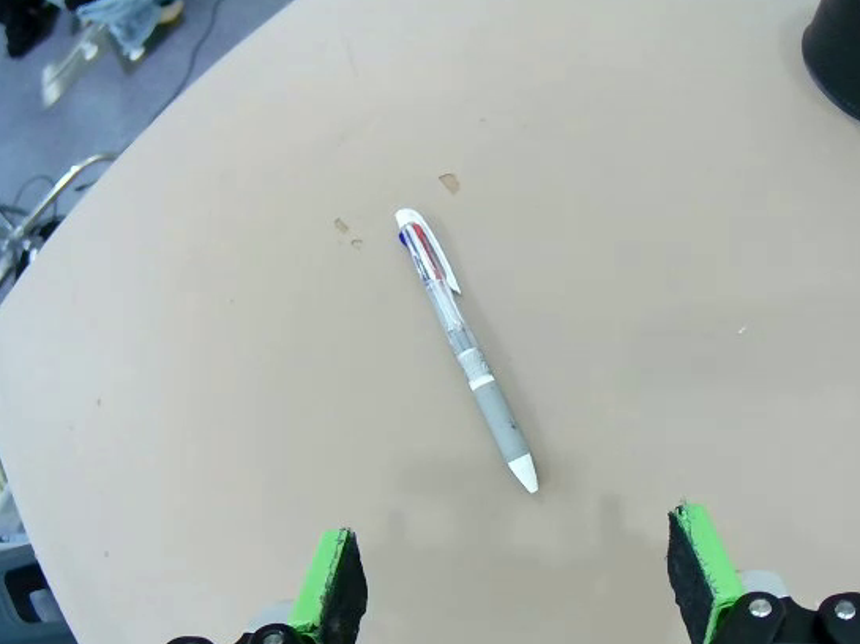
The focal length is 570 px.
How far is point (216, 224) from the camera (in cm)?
28.7
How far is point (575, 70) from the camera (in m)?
0.261
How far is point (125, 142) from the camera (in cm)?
139.0
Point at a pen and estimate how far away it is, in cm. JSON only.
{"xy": [466, 349], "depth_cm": 24.8}
